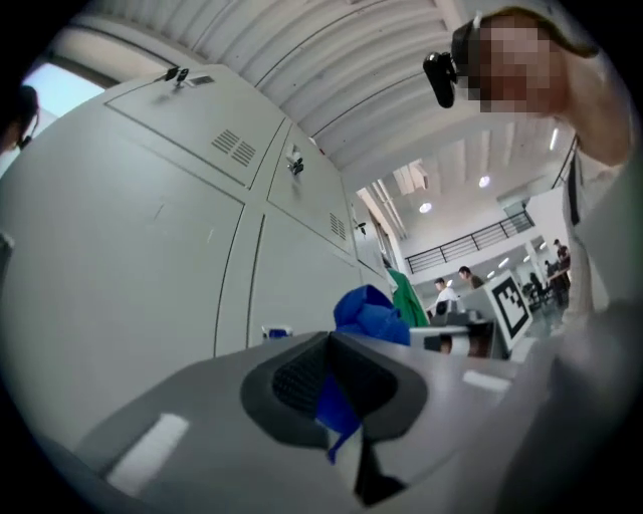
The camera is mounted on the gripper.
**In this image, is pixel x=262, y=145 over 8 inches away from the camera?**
Yes

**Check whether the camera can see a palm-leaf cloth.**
No

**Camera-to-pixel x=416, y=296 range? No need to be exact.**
~46 inches

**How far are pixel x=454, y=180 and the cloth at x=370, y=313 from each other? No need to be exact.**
~239 inches

